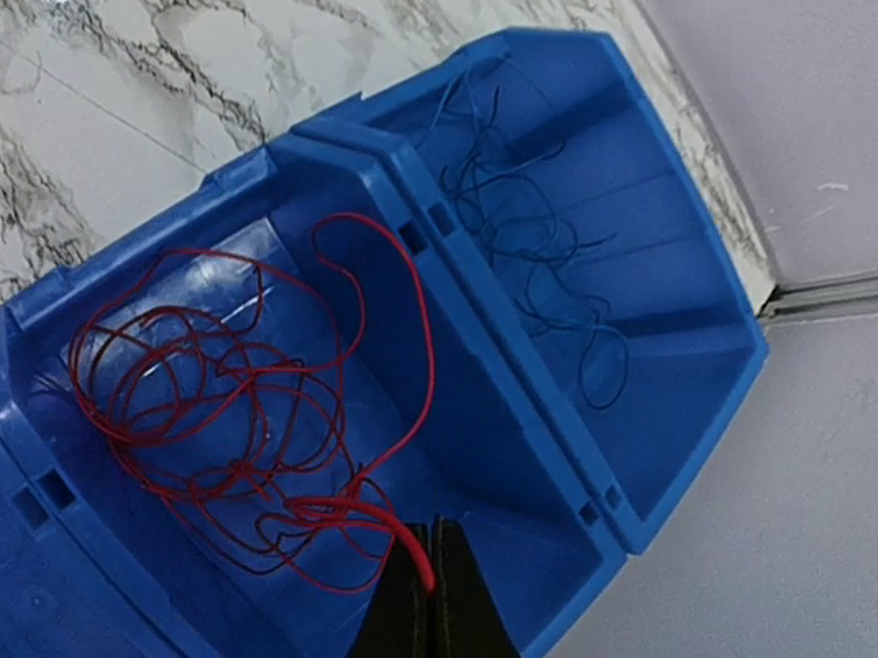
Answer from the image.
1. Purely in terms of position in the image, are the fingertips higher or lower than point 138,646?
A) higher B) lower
A)
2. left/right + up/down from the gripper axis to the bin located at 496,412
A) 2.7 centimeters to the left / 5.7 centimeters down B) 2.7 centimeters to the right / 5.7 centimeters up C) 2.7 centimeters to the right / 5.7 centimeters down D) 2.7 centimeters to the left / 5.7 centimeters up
C)
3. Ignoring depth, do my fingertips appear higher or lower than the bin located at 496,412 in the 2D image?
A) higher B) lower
B)
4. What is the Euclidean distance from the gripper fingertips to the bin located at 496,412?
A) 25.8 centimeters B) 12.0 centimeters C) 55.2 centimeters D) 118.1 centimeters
B)
